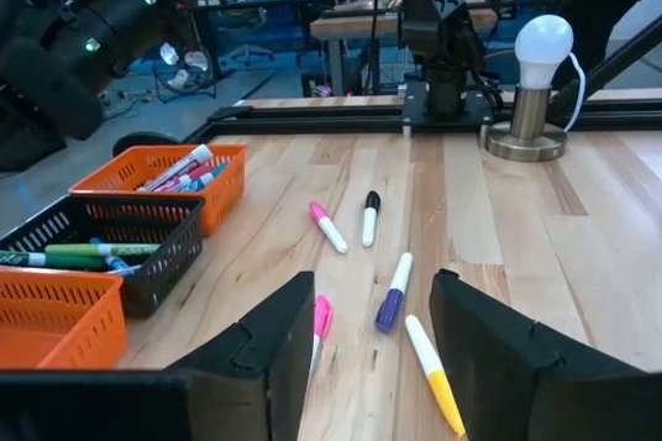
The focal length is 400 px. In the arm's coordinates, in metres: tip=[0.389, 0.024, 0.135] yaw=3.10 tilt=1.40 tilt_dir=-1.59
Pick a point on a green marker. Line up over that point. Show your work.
Green marker: at (95, 250)
Where the gripper would land: below the picture
Error right in the picture ≈ -0.237 m
Error up in the picture ≈ 0.202 m
Picture right, in the arm's axes = (cos(yaw), sin(yaw)) = (cos(3.10), sin(3.10)) = (-0.999, 0.042)
Picture up, in the arm's axes = (-sin(yaw), cos(yaw)) = (-0.042, -0.999)
Move = error right · picture right + error up · picture up = -0.237 · (-0.999, 0.042) + 0.202 · (-0.042, -0.999) = (0.228, -0.212) m
Goal = tip + move = (0.389, 0.024) + (0.228, -0.212) = (0.617, -0.188) m
Length of the move = √(0.228² + (-0.212)²) = 0.311 m
Lined up already (within 0.02 m)? 0.311 ≥ 0.02, so no
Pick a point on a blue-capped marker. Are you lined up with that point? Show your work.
Blue-capped marker: at (389, 310)
Where the gripper would land: below the picture
Error right in the picture ≈ 0.010 m
Error up in the picture ≈ 0.131 m
Picture right, in the arm's axes = (cos(yaw), sin(yaw)) = (cos(3.10), sin(3.10)) = (-0.999, 0.042)
Picture up, in the arm's axes = (-sin(yaw), cos(yaw)) = (-0.042, -0.999)
Move = error right · picture right + error up · picture up = 0.010 · (-0.999, 0.042) + 0.131 · (-0.042, -0.999) = (-0.015, -0.130) m
Goal = tip + move = (0.389, 0.024) + (-0.015, -0.130) = (0.374, -0.106) m
Length of the move = √((-0.015)² + (-0.130)²) = 0.131 m
Lined up (within 0.02 m)? 0.131 ≥ 0.02, so no
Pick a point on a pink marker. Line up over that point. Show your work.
Pink marker: at (320, 218)
Where the gripper would land: below the picture
Error right in the picture ≈ -0.045 m
Error up in the picture ≈ 0.261 m
Picture right, in the arm's axes = (cos(yaw), sin(yaw)) = (cos(3.10), sin(3.10)) = (-0.999, 0.042)
Picture up, in the arm's axes = (-sin(yaw), cos(yaw)) = (-0.042, -0.999)
Move = error right · picture right + error up · picture up = -0.045 · (-0.999, 0.042) + 0.261 · (-0.042, -0.999) = (0.034, -0.263) m
Goal = tip + move = (0.389, 0.024) + (0.034, -0.263) = (0.423, -0.239) m
Length of the move = √(0.034² + (-0.263)²) = 0.265 m
Lined up already (within 0.02 m)? 0.265 ≥ 0.02, so no
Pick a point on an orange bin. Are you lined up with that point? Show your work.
Orange bin: at (27, 318)
Where the gripper would land: below the picture
Error right in the picture ≈ -0.264 m
Error up in the picture ≈ 0.139 m
Picture right, in the arm's axes = (cos(yaw), sin(yaw)) = (cos(3.10), sin(3.10)) = (-0.999, 0.042)
Picture up, in the arm's axes = (-sin(yaw), cos(yaw)) = (-0.042, -0.999)
Move = error right · picture right + error up · picture up = -0.264 · (-0.999, 0.042) + 0.139 · (-0.042, -0.999) = (0.258, -0.150) m
Goal = tip + move = (0.389, 0.024) + (0.258, -0.150) = (0.647, -0.126) m
Length of the move = √(0.258² + (-0.150)²) = 0.298 m
Lined up (within 0.02 m)? 0.298 ≥ 0.02, so no
